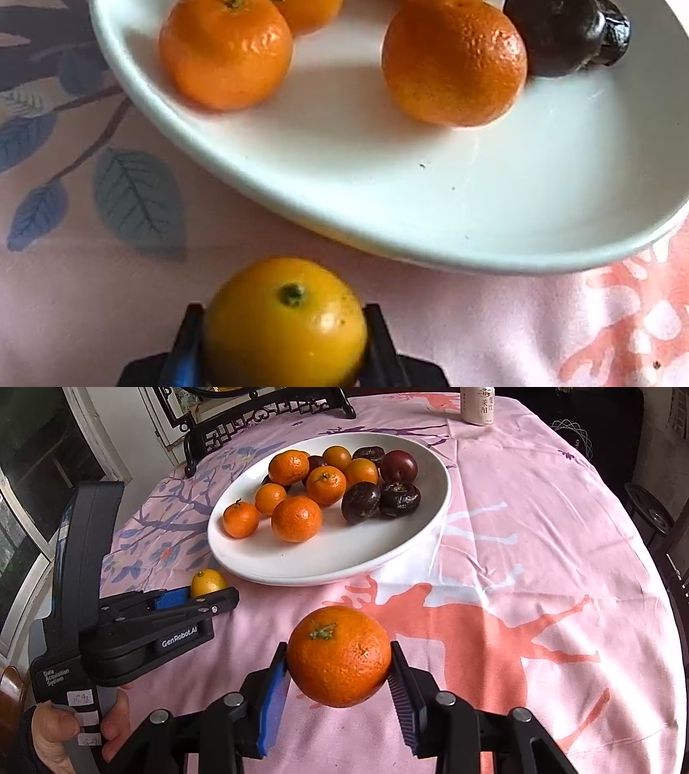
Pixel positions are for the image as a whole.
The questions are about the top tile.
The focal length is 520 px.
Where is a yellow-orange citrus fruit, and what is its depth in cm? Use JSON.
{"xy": [286, 338], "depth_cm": 9.4}
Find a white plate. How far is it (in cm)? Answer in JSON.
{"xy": [459, 207], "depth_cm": 14.9}
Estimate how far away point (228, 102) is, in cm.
14.9
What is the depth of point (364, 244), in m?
0.113
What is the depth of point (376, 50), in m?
0.185
